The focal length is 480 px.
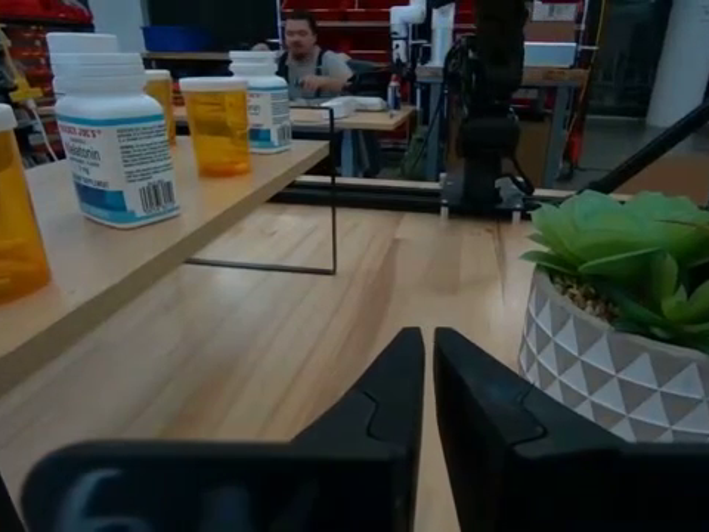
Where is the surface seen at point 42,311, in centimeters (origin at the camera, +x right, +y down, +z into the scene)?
(-11.0, 1.6, 17.6)

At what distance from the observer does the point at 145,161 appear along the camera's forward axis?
9.77 inches

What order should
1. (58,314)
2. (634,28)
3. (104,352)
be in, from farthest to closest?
(634,28)
(104,352)
(58,314)

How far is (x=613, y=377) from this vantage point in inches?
7.79

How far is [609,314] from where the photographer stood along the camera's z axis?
0.21 m

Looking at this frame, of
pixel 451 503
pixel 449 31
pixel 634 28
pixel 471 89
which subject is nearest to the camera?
pixel 451 503

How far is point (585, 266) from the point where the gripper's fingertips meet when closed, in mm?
141

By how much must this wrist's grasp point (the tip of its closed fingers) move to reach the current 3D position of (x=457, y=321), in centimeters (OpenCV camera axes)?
(7.9, 3.2, 33.7)

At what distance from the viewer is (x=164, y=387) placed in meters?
0.37

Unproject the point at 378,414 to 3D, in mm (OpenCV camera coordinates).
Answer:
(3, 21, 66)

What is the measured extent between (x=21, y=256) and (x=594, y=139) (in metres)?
5.39

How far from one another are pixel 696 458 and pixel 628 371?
0.19m

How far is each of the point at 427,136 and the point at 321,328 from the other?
2443 millimetres

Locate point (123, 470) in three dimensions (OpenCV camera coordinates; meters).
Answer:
(-0.016, 0.015, 0.035)

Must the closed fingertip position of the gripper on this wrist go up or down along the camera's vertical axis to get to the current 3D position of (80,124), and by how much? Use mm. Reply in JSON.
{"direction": "up", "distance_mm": 87}

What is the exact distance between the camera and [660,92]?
4472 millimetres

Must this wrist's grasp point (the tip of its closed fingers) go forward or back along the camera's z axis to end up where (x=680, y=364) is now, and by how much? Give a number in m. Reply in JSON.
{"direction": "forward", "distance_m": 0.072}

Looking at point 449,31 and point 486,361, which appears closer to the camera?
point 486,361

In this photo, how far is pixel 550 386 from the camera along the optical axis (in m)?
0.23

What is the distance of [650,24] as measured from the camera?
4327 mm

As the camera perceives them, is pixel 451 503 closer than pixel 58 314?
No

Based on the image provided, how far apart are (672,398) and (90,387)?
37.8 centimetres

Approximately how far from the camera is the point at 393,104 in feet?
8.58

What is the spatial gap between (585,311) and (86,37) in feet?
0.88

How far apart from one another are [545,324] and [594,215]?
0.07 metres

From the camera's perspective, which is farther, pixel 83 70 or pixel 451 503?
pixel 451 503

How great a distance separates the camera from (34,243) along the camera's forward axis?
189 millimetres
